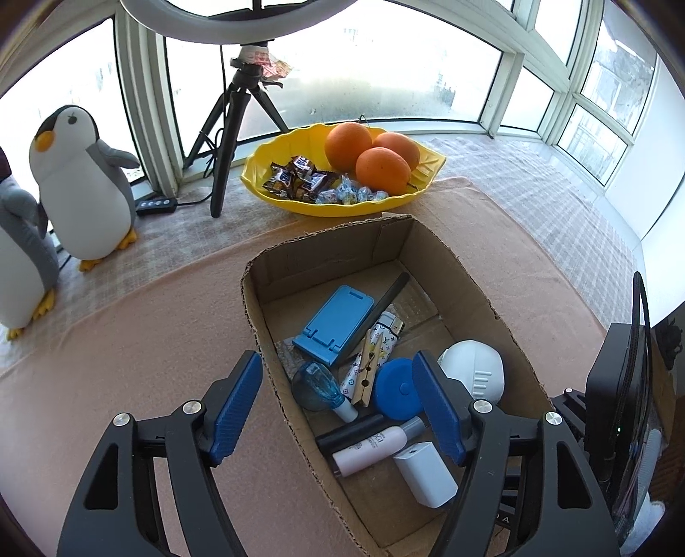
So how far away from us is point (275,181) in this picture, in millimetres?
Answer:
Maybe 289 millimetres.
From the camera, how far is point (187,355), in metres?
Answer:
I'd say 0.202 metres.
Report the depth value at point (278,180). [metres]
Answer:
I'd estimate 0.292 metres.
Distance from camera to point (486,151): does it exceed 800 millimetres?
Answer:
no
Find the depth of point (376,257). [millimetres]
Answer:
It's about 262 millimetres away.
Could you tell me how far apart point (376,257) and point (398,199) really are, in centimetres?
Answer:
I'd say 7.2 centimetres.
